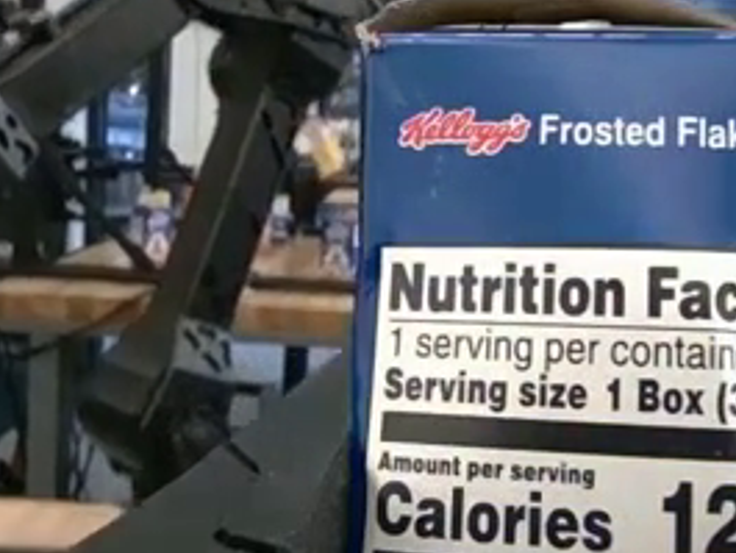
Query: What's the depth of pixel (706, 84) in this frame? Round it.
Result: Pixel (706, 84) sits about 7 centimetres away.
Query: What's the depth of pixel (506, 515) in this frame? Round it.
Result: Pixel (506, 515) sits about 7 centimetres away.
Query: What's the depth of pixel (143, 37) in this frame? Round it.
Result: Pixel (143, 37) sits about 47 centimetres away.
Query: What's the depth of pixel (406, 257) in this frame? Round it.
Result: Pixel (406, 257) sits about 8 centimetres away.
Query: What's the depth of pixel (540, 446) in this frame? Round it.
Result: Pixel (540, 446) sits about 7 centimetres away.
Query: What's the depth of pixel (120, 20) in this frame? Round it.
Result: Pixel (120, 20) sits about 47 centimetres away.
